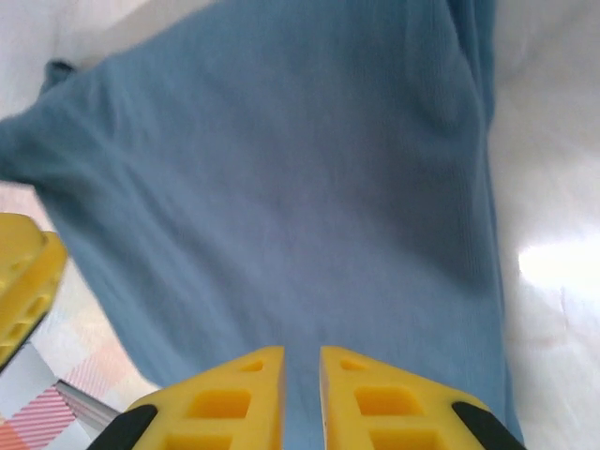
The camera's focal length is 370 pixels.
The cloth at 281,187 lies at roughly 144 mm from the camera.
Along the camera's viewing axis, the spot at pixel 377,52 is 105 mm out.
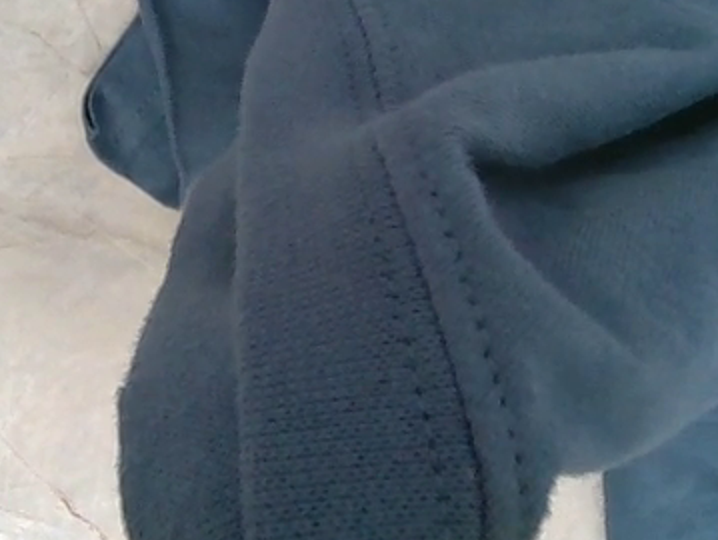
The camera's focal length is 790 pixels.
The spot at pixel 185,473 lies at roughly 67 mm from the camera.
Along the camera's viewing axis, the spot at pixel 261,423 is 66 mm out.
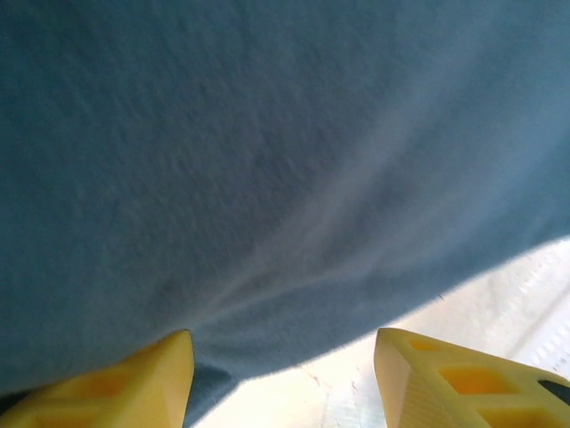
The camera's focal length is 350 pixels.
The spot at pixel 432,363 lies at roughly 70 mm from the camera.
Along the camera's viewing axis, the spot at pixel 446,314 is 205 mm out.
